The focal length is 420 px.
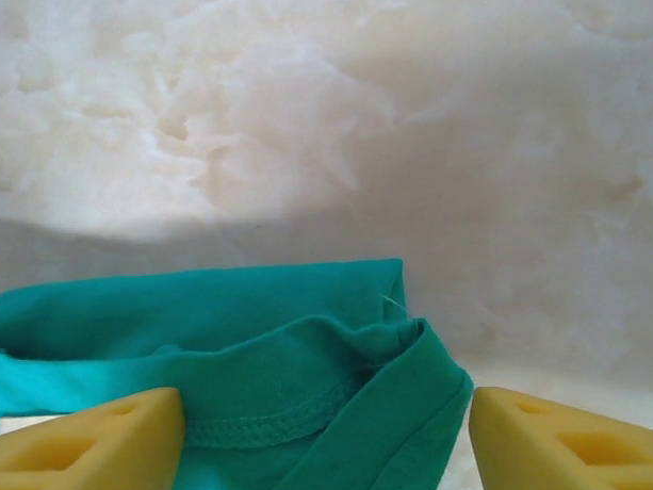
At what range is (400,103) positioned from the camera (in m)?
0.142

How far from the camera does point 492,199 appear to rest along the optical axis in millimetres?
134

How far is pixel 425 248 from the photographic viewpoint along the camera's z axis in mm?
138

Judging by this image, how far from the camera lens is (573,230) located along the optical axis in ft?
0.419

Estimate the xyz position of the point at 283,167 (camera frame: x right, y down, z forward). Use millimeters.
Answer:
(-15, -28, 151)

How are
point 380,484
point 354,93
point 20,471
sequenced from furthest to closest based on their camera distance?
point 354,93, point 380,484, point 20,471

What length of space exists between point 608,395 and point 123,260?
0.570 feet

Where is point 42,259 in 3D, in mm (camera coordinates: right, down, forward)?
(-119, 6, 173)

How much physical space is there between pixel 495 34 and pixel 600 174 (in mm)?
55

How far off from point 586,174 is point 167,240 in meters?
0.145

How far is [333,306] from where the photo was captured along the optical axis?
0.387 feet

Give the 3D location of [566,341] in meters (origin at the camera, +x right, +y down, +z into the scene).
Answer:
(0.073, 0.029, 0.126)

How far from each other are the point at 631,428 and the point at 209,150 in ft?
0.479

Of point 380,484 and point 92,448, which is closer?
point 92,448

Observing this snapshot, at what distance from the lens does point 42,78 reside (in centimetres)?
17.8

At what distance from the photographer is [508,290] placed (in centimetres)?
13.1

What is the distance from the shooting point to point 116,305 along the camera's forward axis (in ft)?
0.424

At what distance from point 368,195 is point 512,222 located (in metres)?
0.047

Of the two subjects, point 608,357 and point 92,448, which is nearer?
point 92,448

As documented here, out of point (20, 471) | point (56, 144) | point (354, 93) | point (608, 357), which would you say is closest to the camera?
point (20, 471)

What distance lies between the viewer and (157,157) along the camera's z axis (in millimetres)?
163

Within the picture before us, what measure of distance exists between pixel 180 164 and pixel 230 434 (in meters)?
0.107

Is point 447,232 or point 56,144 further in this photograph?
point 56,144
